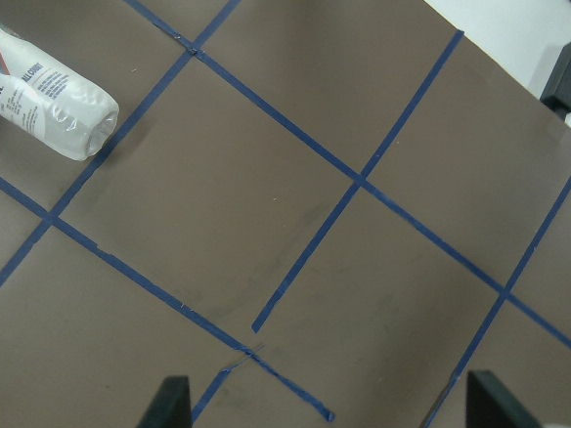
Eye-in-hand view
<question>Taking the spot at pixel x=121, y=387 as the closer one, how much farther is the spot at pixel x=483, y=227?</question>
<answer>Approximately 3.5 in</answer>
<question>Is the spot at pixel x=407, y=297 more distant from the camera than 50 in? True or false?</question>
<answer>False</answer>
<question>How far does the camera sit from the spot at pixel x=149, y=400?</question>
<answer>Approximately 18.9 in</answer>
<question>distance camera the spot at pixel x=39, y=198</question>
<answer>Approximately 18.6 in</answer>
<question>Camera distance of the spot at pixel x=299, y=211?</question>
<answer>Approximately 20.5 in</answer>
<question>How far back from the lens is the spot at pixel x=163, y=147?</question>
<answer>Approximately 19.6 in</answer>
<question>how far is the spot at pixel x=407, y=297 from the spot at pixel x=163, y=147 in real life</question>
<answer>Approximately 13.0 in</answer>
